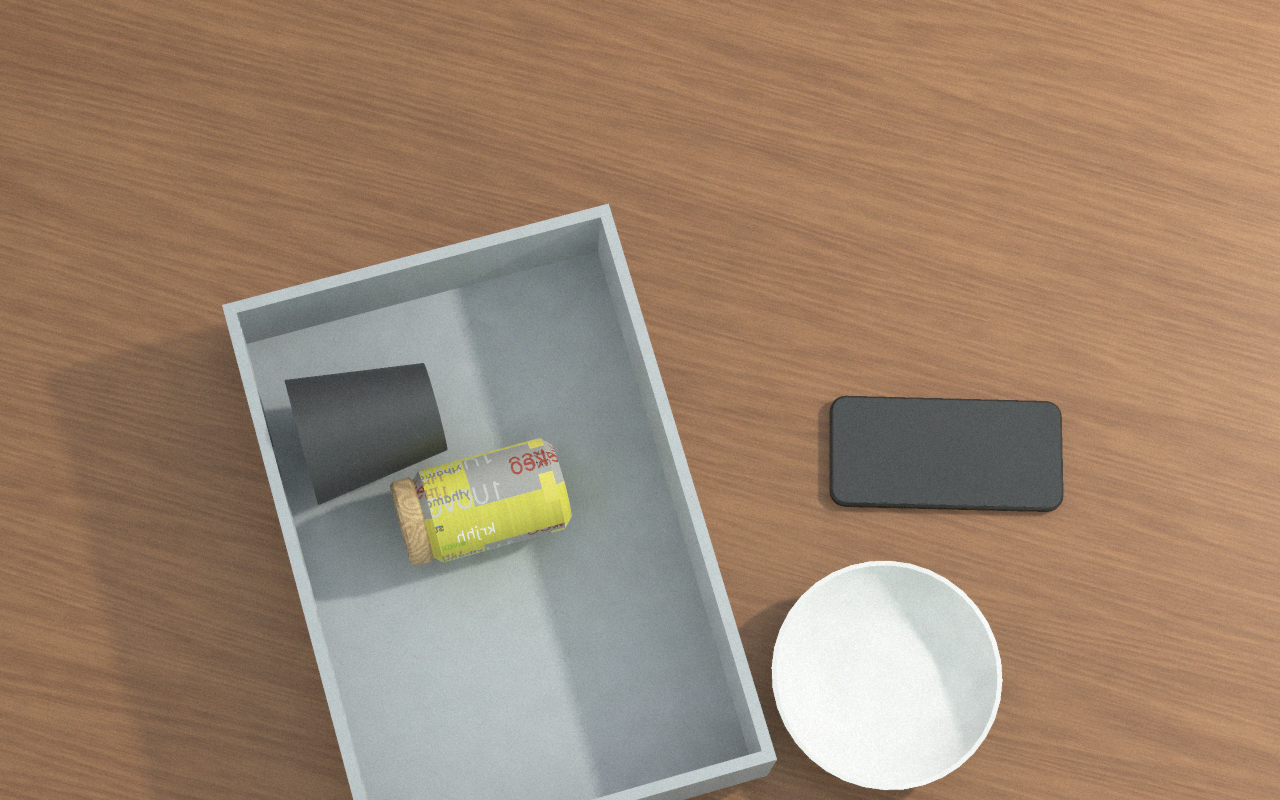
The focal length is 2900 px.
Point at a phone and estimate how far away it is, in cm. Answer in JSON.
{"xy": [945, 453], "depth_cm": 193.6}
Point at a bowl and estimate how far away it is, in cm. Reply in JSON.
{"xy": [886, 675], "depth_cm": 189.9}
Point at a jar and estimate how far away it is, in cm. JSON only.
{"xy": [482, 502], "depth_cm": 185.7}
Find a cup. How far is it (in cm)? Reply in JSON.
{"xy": [364, 425], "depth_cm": 185.0}
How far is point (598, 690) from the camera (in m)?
1.89
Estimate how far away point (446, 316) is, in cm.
195.2
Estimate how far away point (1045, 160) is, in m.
2.00
